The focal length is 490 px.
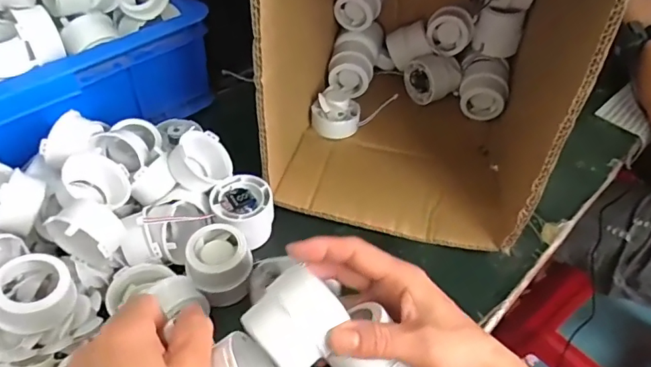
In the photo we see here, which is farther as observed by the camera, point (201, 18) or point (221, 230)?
point (201, 18)

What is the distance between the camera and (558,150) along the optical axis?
0.351 meters

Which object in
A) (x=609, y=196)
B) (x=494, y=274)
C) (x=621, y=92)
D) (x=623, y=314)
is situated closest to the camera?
(x=494, y=274)

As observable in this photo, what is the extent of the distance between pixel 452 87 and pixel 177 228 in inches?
13.83

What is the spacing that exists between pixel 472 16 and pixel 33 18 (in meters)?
0.454

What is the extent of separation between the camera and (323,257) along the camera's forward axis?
31.8cm

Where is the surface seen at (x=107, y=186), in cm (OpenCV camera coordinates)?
(-19.2, 0.3, 42.7)

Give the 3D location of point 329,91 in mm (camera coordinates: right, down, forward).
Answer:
(5, -101, 537)

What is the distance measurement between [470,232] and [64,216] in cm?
34.0

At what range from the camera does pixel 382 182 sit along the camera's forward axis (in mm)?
510

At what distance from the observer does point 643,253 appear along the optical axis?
0.737m

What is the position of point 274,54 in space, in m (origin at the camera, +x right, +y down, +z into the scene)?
(-0.041, -0.102, 0.385)

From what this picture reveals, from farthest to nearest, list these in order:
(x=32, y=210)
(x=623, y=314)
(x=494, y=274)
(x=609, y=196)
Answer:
(x=623, y=314) → (x=609, y=196) → (x=494, y=274) → (x=32, y=210)

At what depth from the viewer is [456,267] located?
1.430ft

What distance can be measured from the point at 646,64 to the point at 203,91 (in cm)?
53.6

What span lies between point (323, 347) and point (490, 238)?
0.227 m

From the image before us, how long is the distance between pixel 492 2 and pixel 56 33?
437mm

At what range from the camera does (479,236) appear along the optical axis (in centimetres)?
44.7

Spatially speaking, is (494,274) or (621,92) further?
(621,92)

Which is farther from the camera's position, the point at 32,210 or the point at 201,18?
the point at 201,18

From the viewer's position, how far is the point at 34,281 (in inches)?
14.43

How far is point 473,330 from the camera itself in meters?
0.304

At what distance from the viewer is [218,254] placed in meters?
0.400
